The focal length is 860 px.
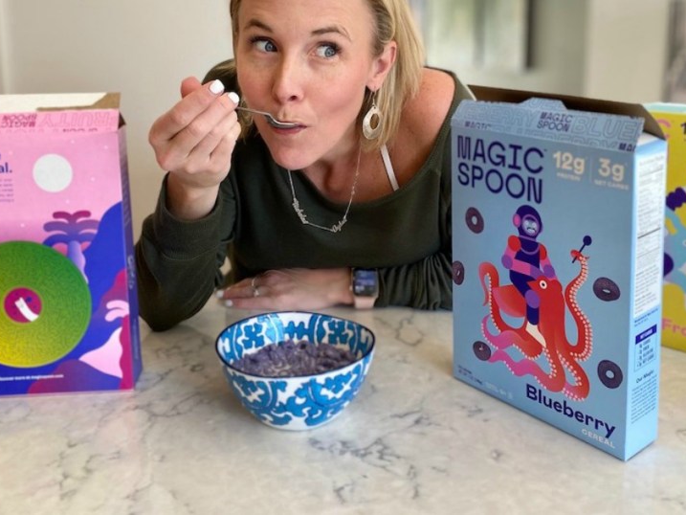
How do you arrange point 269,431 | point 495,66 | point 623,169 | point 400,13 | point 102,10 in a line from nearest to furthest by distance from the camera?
point 623,169 < point 269,431 < point 400,13 < point 102,10 < point 495,66

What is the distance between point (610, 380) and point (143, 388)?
0.49m

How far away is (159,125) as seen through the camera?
2.99 feet

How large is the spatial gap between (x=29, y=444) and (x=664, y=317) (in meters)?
0.71

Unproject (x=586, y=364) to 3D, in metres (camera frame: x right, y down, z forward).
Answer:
(0.22, 0.10, 0.78)

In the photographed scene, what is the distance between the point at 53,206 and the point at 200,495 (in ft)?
1.13

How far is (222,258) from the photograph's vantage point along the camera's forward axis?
1.24 meters

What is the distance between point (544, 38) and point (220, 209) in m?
1.61

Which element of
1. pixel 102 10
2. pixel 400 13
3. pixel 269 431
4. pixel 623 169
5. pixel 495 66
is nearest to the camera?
pixel 623 169

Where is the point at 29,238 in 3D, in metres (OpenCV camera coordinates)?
(-0.32, -0.02, 0.89)

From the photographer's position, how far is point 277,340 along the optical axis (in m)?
0.95

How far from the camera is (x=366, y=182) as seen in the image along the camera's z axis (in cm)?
128

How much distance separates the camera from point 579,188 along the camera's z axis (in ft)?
2.46

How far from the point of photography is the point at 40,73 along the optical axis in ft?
5.49

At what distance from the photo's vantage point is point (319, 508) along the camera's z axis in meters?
0.71

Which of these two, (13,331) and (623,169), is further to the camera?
(13,331)

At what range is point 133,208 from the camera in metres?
1.77

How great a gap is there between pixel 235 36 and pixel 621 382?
69cm

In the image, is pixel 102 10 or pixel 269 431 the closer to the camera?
pixel 269 431

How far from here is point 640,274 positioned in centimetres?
73

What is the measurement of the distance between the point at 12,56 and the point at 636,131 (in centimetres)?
133

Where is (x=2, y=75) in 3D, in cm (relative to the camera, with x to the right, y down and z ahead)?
(-65, -35, 164)

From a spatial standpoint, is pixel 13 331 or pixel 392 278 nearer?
pixel 13 331
